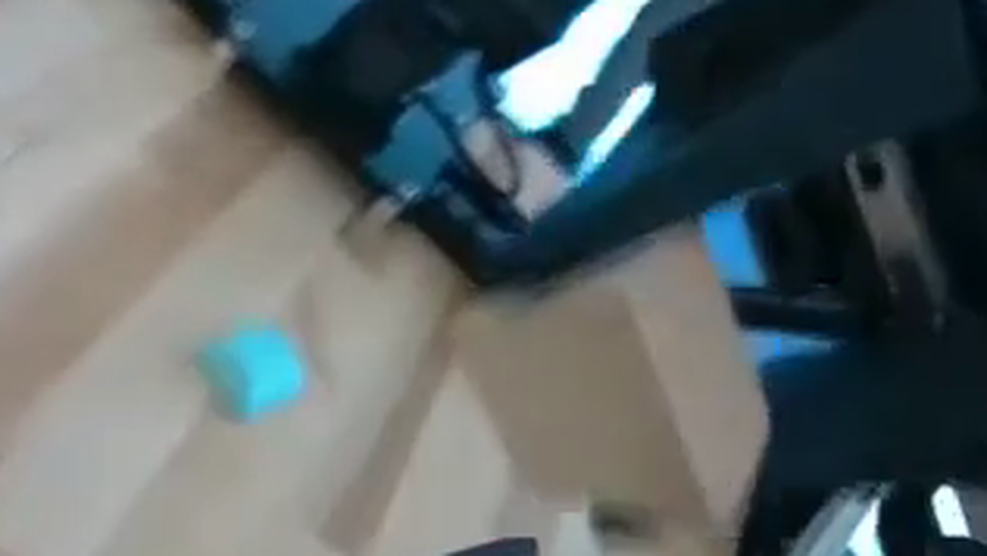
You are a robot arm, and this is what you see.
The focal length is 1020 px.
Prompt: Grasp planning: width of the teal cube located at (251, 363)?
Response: about 3.6 cm

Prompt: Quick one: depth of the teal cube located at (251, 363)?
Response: about 40.8 cm

